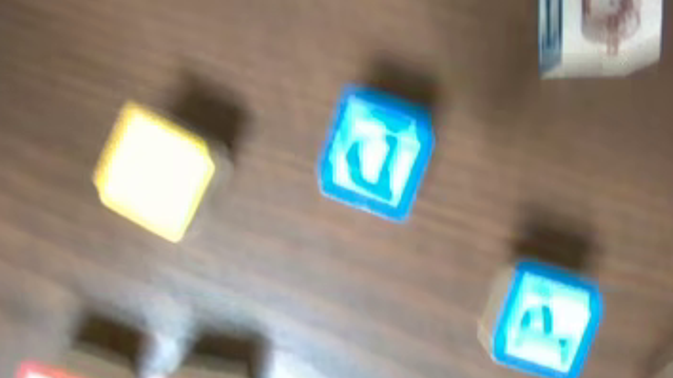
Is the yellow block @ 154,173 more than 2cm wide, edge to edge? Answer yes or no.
yes
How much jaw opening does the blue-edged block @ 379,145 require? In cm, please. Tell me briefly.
It measures about 3.2cm.
